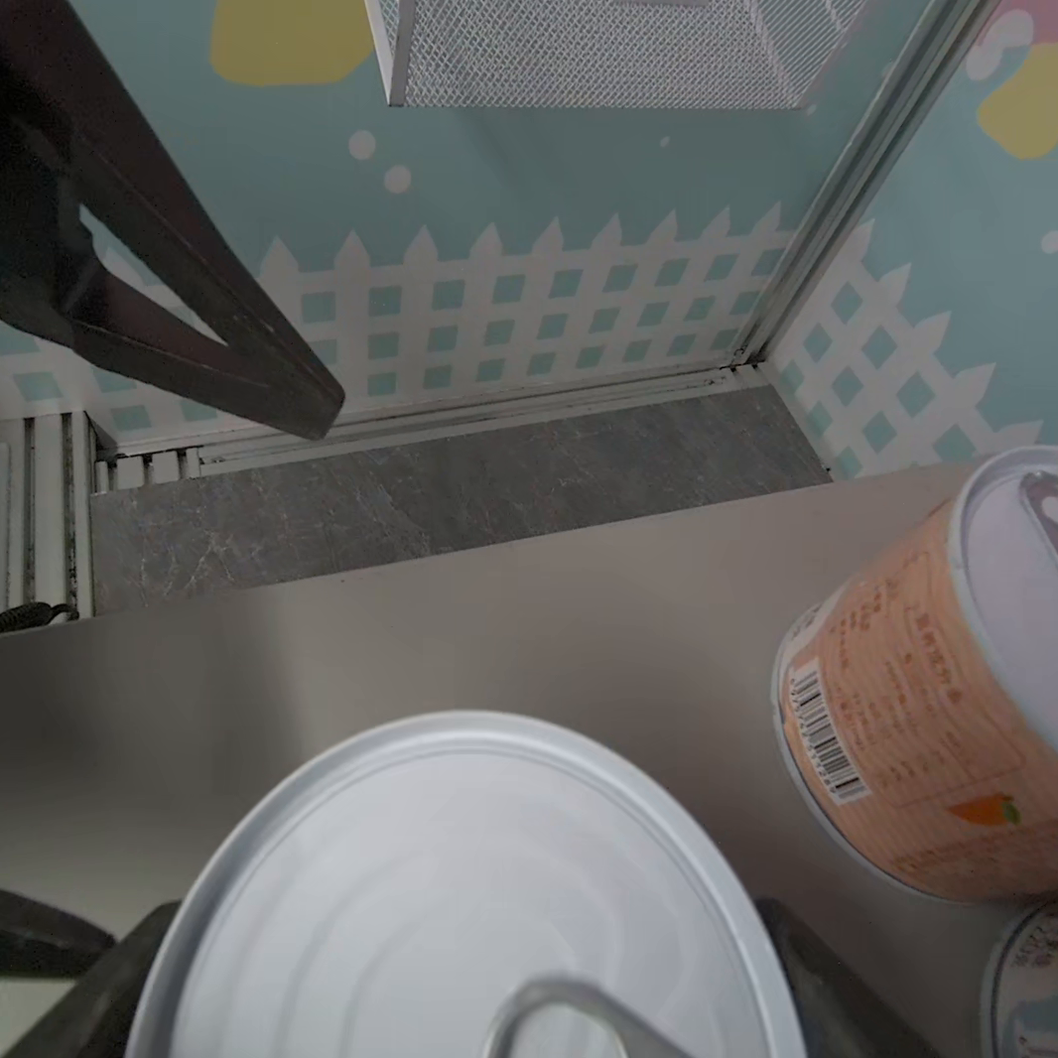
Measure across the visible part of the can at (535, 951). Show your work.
True size ~ 7.3 cm
Opposite edges: (159, 951), (776, 951)
Size in pixels = 776 - 159 = 617 px
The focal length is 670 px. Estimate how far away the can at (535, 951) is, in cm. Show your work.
Distance = focal length * true size / size in pixels = 670 * 7.3 / 617 = 7.9 cm
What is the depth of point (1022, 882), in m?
0.131
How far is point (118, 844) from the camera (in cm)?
13.5
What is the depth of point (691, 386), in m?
0.751
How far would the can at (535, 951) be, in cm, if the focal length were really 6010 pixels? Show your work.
Distance = focal length * true size / size in pixels = 6010 * 7.3 / 617 = 71.1 cm
